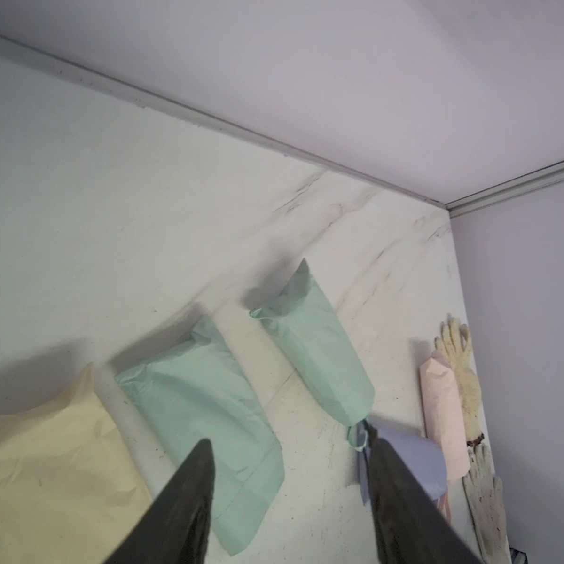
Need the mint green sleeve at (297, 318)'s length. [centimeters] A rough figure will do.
around 17 cm
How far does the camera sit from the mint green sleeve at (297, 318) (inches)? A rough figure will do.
around 13 in
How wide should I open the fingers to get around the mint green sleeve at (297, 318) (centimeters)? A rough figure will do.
around 7 cm
